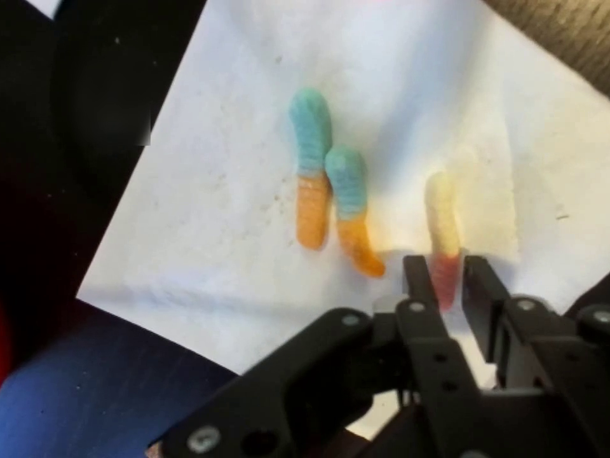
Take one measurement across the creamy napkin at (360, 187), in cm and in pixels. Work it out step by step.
True size ≈ 17.0 cm
Edge pixels: (165, 101), (588, 288)
Apparent size = √((588 - 165)² + (288 - 101)²) = 462 px
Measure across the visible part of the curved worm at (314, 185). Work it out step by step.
True size ≈ 5.7 cm
Edge pixels: (308, 88), (318, 247)
Apparent size = √((318 - 308)² + (247 - 88)²) = 159 px
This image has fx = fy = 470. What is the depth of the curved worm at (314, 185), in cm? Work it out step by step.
Depth = focal length × true size / apparent size = 470 × 5.7 / 159 = 16.8 cm
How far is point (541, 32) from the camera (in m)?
0.147
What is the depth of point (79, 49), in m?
0.149
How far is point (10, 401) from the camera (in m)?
0.209
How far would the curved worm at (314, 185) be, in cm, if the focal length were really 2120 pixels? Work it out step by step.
Depth = focal length × true size / apparent size = 2120 × 5.7 / 159 = 76.0 cm
